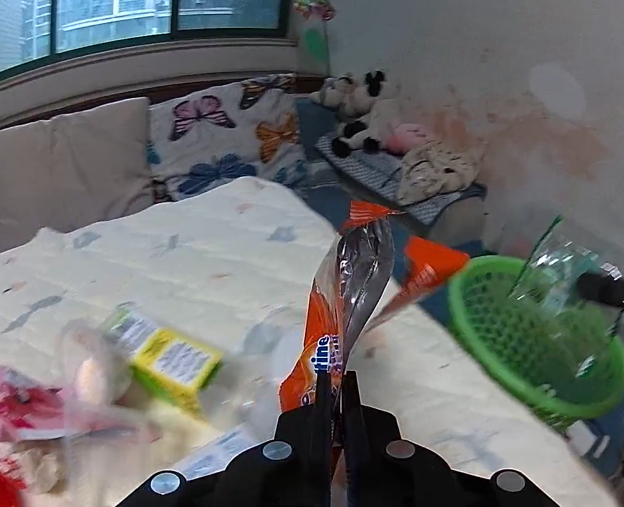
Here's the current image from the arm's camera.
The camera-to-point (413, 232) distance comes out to one thousand one hundred fifty-nine millimetres.
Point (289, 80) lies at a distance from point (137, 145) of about five hundred eighty-eight millimetres.
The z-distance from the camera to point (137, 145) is nine hundred eighty-two millimetres.
